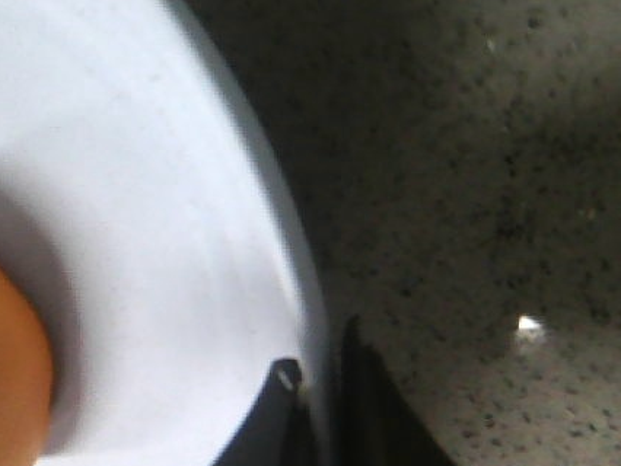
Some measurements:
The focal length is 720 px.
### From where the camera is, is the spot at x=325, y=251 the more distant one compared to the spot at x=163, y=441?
Yes.

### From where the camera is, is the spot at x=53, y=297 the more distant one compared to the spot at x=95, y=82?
Yes.

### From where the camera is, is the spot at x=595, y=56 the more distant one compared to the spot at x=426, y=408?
No.

